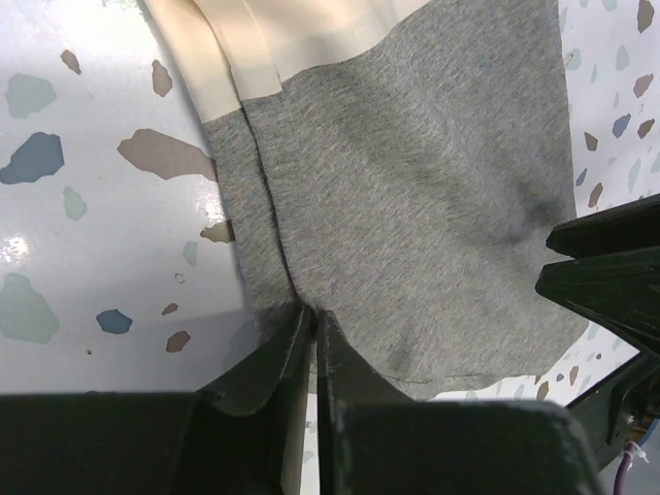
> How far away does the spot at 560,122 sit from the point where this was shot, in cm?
In camera coordinates, the spot at 560,122 has a depth of 18.7 cm.
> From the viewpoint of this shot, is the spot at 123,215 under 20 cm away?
yes
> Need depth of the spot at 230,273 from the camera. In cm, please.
In camera coordinates, the spot at 230,273 has a depth of 13.3 cm.
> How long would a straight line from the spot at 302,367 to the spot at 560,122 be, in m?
Going straight from the spot at 302,367 to the spot at 560,122 covers 0.168 m.
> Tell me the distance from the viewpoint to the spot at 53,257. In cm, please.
The range from the camera to the spot at 53,257 is 10.5 cm.
